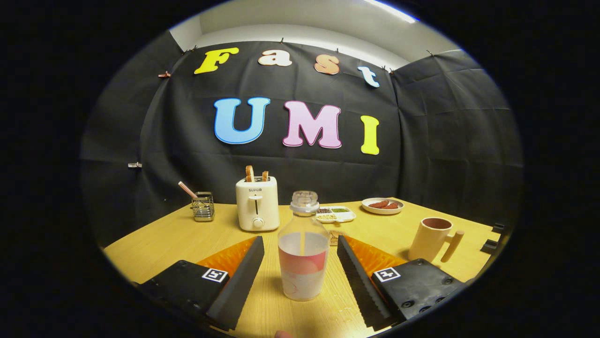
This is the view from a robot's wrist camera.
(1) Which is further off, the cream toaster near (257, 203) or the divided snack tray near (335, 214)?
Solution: The divided snack tray is the more distant one.
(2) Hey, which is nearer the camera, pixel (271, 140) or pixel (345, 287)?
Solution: Pixel (345, 287) is closest.
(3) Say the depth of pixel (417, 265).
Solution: It's about 60 mm away.
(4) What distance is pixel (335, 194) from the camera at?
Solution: Somewhere near 897 mm.
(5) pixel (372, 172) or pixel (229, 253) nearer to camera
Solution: Pixel (229, 253) is nearer the lens.
